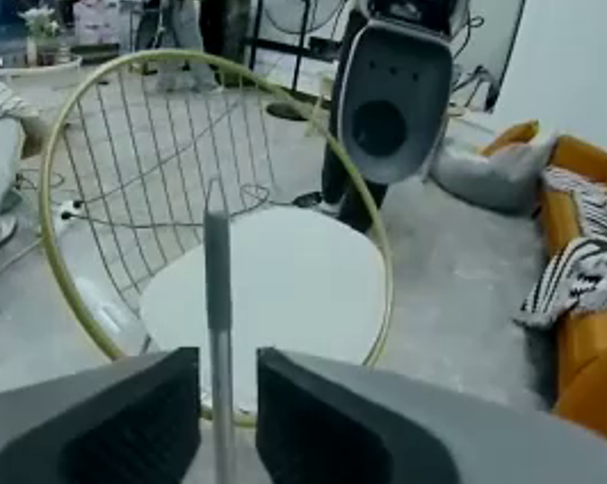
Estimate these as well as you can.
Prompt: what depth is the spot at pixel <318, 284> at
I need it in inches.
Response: Roughly 21.8 in.

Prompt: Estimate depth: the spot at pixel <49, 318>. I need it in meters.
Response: Roughly 0.839 m.

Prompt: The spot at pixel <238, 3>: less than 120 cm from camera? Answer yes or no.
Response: No.

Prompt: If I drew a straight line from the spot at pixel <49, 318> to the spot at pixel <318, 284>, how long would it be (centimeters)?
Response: Roughly 82.0 cm.

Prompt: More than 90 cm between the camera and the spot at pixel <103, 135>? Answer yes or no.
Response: Yes.

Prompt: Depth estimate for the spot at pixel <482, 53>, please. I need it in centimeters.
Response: Roughly 249.6 cm.

